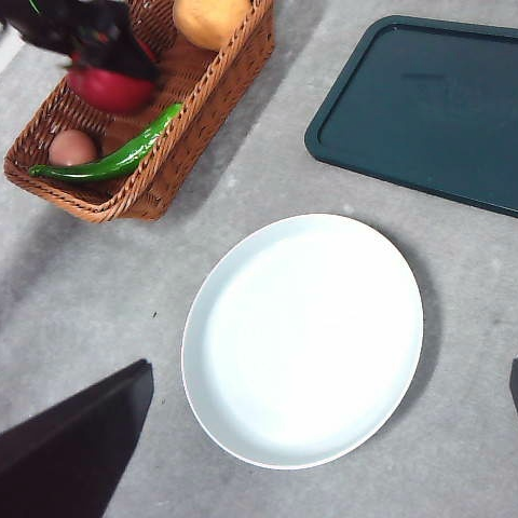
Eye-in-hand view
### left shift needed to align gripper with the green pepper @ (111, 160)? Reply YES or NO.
YES

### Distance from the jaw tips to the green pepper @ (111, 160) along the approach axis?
35 centimetres

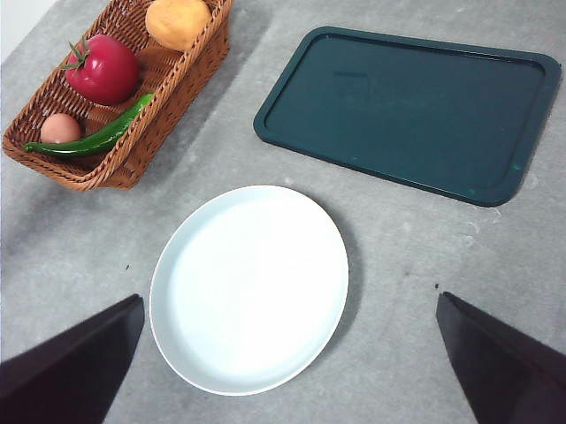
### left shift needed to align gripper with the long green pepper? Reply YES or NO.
YES

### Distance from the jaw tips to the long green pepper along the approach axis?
35 centimetres

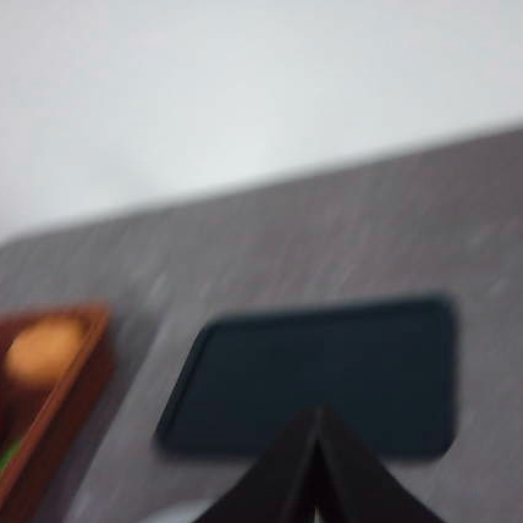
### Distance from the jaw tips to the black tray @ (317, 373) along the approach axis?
32 centimetres

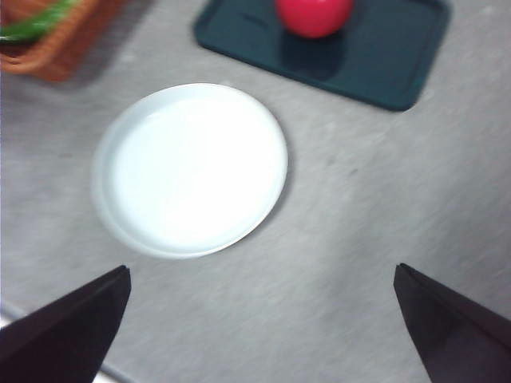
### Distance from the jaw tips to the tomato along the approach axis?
29 centimetres

